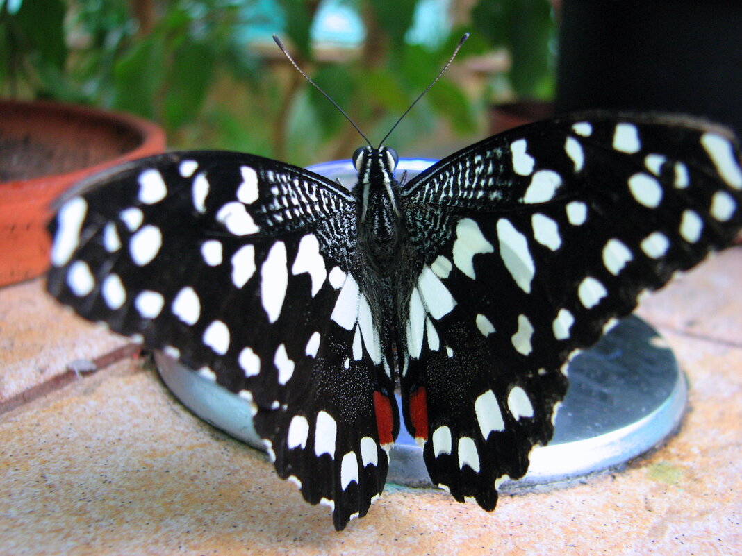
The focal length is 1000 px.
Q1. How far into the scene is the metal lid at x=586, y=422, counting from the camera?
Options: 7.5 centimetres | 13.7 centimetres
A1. 13.7 centimetres

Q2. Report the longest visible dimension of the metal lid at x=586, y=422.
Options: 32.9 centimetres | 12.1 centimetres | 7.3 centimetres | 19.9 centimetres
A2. 7.3 centimetres

